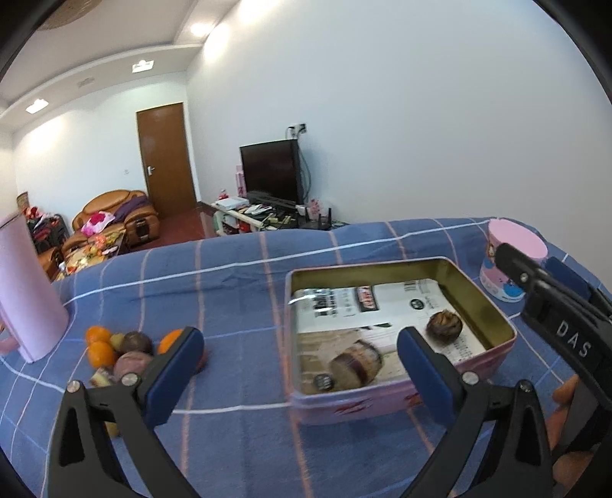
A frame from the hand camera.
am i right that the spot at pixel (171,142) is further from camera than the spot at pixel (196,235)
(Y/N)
Y
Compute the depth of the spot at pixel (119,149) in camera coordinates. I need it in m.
2.7m
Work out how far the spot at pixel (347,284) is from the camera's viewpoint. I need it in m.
0.3m
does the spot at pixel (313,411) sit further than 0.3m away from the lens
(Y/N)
N
